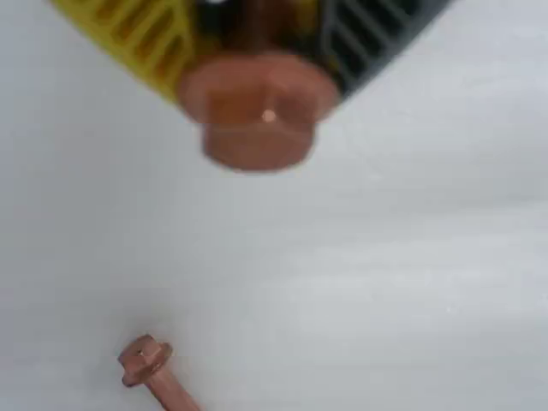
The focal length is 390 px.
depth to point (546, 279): 23.5 centimetres.
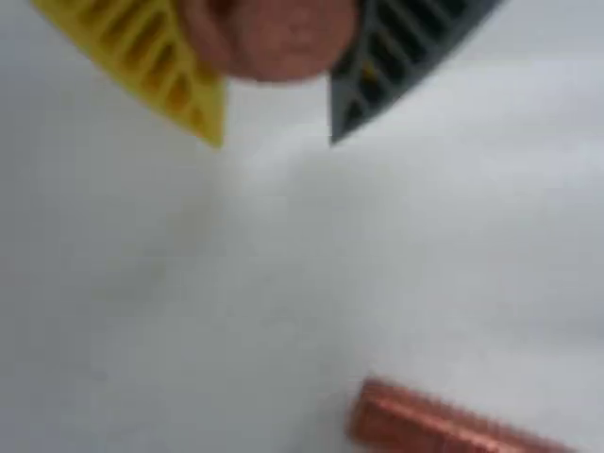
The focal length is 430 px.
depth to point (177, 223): 16.6 centimetres.
